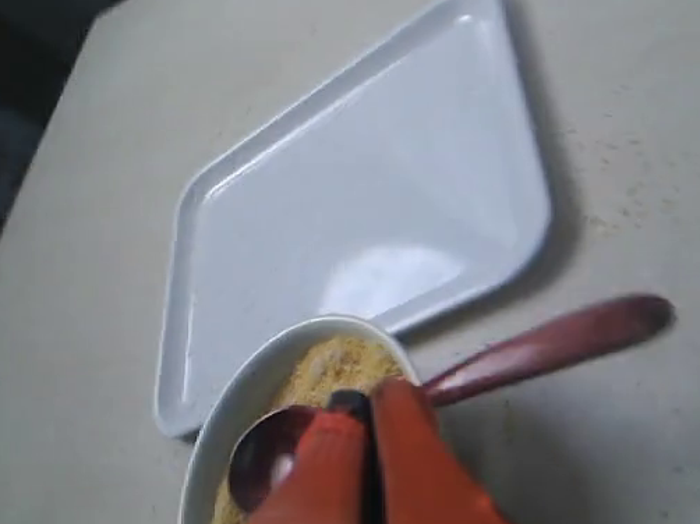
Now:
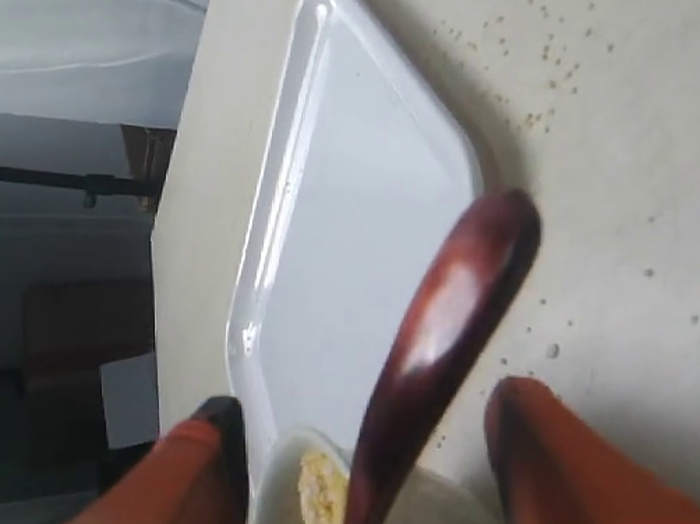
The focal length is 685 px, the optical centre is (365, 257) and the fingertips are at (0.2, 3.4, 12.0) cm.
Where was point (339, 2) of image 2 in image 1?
[489, 24]
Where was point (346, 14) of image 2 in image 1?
[489, 34]
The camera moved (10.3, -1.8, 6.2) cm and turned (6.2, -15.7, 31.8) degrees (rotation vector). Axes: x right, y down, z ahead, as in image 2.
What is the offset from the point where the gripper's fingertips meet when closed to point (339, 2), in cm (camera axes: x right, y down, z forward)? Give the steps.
In image 1: (489, 24)
Lens distortion: small
Without the rotation = (489, 24) rotated by (-6.2, 15.7, -31.8) degrees = (548, 7)
Parallax in x = 548 - 339 = 209 px
Pixels from centre = 548 - 365 = 183 px
Depth = (focal length * move right - pixels from centre * move ahead) / parallax = (685 * 10.3 - 183 * 6.2) / 209 = (7055.5 - 1134.6) / 209 = 5920.9 / 209 = 28.3 cm
Right of the camera = (x - centre x) * depth / focal length = (339 - 365) * 28.3 / 685 = -1.1 cm
Down from the camera = (y - centre y) * depth / focal length = (2 - 257) * 28.3 / 685 = -10.5 cm
From the fingertips = (right, down, depth) - fingertips = (-1.1, -10.5, 28.3) - (0.2, 3.4, 12.0) = (-1.3, -13.9, 16.3) cm
Between the fingers? no
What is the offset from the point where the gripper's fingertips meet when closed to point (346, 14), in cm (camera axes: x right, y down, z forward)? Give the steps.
In image 1: (489, 34)
Lens distortion: small
Without the rotation = (489, 34) rotated by (-6.2, 15.7, -31.8) degrees = (554, 15)
Parallax in x = 554 - 346 = 208 px
Pixels from centre = 554 - 365 = 189 px
Depth = (focal length * move right - pixels from centre * move ahead) / parallax = (685 * 10.3 - 189 * 6.2) / 208 = (7055.5 - 1171.8) / 208 = 5883.7 / 208 = 28.3 cm
Right of the camera = (x - centre x) * depth / focal length = (346 - 365) * 28.3 / 685 = -0.8 cm
Down from the camera = (y - centre y) * depth / focal length = (14 - 257) * 28.3 / 685 = -10.0 cm
From the fingertips = (right, down, depth) - fingertips = (-0.8, -10.0, 28.3) - (0.2, 3.4, 12.0) = (-1.0, -13.4, 16.3) cm
Between the fingers? no
